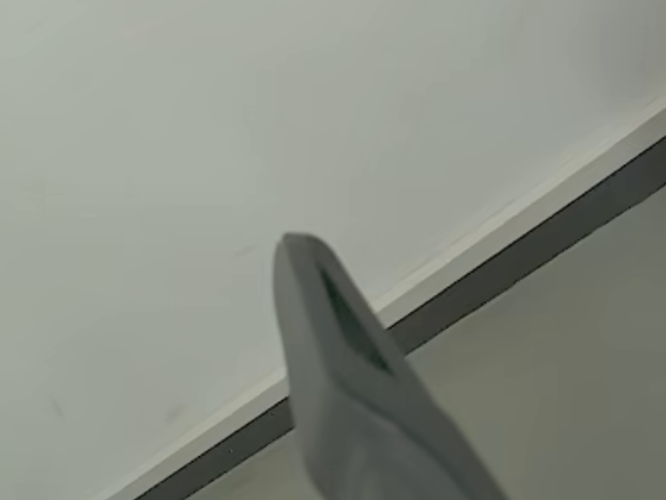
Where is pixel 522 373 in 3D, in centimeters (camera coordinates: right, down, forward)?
(14.9, 10.0, 74.5)

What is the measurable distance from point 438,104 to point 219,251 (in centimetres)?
22.0

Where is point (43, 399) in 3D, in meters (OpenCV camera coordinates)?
(-0.290, 0.153, 0.809)

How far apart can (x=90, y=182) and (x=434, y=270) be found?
0.310 metres

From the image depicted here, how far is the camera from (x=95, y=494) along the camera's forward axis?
35.42 inches

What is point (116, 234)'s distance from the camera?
28.00 inches

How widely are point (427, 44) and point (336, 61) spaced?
0.224ft

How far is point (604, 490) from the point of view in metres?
0.644

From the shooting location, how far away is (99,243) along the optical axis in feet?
2.338

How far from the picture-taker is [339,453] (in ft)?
0.299

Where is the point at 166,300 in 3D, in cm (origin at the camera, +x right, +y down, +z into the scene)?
(-15.2, 4.7, 76.0)

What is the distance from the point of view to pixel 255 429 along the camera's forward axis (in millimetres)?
863

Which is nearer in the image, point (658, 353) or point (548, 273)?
point (658, 353)

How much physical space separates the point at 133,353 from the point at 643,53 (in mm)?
498

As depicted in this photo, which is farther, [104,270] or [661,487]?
[104,270]

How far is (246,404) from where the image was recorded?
841 mm

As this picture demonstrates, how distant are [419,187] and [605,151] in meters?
0.144

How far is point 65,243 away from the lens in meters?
0.707

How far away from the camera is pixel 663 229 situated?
0.737m

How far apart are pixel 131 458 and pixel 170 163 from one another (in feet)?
1.190
